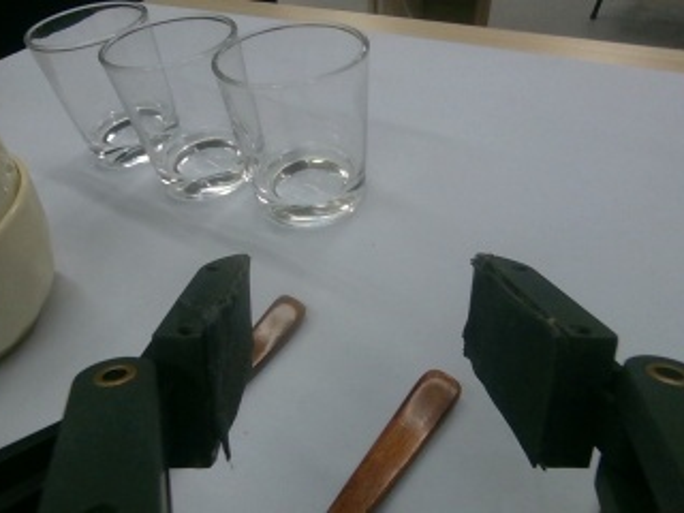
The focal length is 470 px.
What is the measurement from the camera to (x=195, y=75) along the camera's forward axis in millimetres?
223

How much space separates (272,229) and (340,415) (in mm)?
114

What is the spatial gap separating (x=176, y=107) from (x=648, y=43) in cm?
218.1

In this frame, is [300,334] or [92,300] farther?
[92,300]

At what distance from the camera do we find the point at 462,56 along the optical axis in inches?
15.34

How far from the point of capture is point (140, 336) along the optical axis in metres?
0.210

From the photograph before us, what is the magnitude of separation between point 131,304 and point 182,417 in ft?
0.561

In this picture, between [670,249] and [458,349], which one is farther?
[670,249]

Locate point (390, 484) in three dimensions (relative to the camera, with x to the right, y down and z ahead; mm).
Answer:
(16, 77, 158)

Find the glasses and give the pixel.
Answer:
(304,118)

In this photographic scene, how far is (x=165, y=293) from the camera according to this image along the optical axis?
8.93 inches

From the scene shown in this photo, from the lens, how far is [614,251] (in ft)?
0.745

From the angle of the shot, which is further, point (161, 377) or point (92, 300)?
point (92, 300)

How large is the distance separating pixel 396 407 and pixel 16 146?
1.137 ft

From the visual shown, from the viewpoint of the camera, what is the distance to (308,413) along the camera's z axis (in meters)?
0.179

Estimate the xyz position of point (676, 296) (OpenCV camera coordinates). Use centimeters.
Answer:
(14.4, 1.7, 20.7)

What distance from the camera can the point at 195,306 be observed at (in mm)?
76

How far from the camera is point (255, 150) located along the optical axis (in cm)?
22.1
